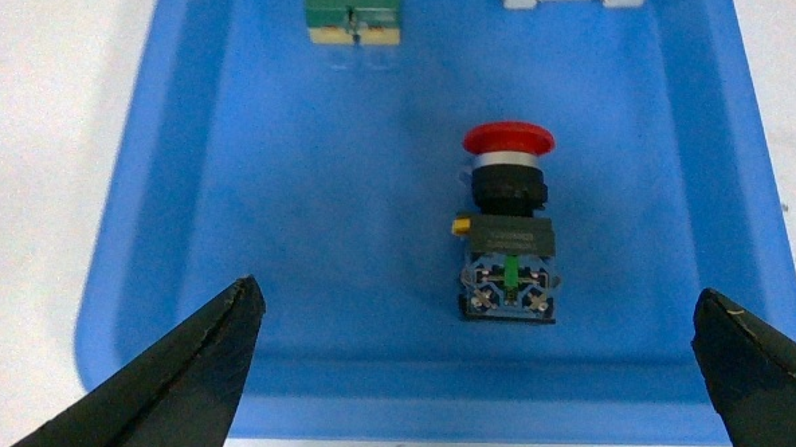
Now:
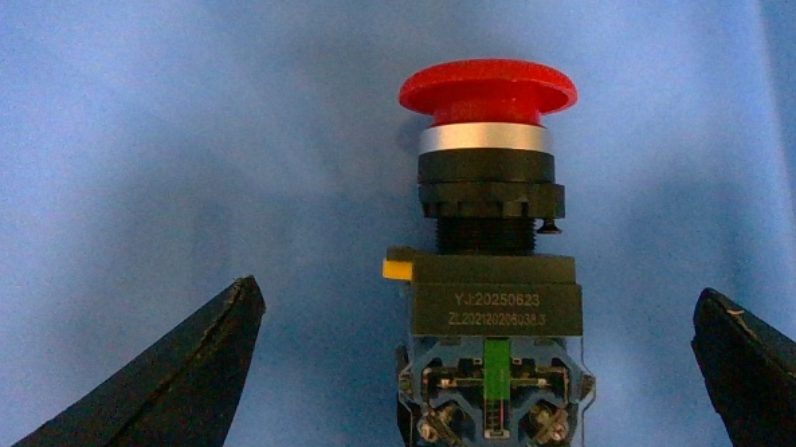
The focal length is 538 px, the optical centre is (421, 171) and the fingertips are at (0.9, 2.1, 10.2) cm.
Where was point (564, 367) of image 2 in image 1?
[545, 272]
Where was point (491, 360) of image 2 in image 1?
[508, 266]
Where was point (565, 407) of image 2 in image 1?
[546, 292]
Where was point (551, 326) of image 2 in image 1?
[539, 251]
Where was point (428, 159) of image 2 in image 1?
[478, 170]
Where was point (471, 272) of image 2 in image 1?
[499, 223]
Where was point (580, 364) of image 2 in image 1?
[554, 271]
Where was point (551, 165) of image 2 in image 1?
[541, 175]
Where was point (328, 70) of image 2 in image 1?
[416, 126]
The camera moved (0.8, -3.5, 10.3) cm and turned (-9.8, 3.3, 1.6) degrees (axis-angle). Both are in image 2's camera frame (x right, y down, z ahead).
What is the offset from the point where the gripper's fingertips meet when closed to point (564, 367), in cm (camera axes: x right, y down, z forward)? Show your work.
In image 1: (545, 272)
Lens distortion: small
Corrected for the turn = (545, 272) rotated by (9.8, -3.3, -1.6) degrees = (512, 175)
Shift in y = 175 - 367 = -192 px
Pixels from centre = 175 - 171 = 4 px
Depth = (focal length × move down - pixels from centre × move ahead) / shift = (538 × (-3.5) - 4 × 10.3) / (-192) = (-1883 - 41.2) / (-192) = -1924.2 / (-192) = 10.0 cm
Right of the camera = (x - centre x) × depth / focal length = (564 - 421) × 10.0 / 538 = 2.7 cm
Down from the camera = (y - centre y) × depth / focal length = (367 - 171) × 10.0 / 538 = 3.6 cm
From the fingertips = (right, down, depth) - fingertips = (2.7, 3.6, 10.0) - (0.9, 2.1, 10.2) = (1.8, 1.5, -0.2) cm
Between the fingers? maybe
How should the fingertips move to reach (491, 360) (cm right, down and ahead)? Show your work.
In image 1: (508, 266)
Lens distortion: small
Corrected for the turn = (508, 266) rotated by (9.8, -3.3, -1.6) degrees = (477, 171)
Shift in y = 171 - 360 = -189 px
Pixels from centre = 171 - 171 = 0 px
Depth = (focal length × move down - pixels from centre × move ahead) / shift = (538 × (-3.5) - 0 × 10.3) / (-189) = (-1883 - 0) / (-189) = -1883 / (-189) = 10.0 cm
Right of the camera = (x - centre x) × depth / focal length = (491 - 421) × 10.0 / 538 = 1.3 cm
Down from the camera = (y - centre y) × depth / focal length = (360 - 171) × 10.0 / 538 = 3.5 cm
From the fingertips = (right, down, depth) - fingertips = (1.3, 3.5, 10.0) - (0.9, 2.1, 10.2) = (0.4, 1.4, -0.2) cm
Between the fingers? maybe
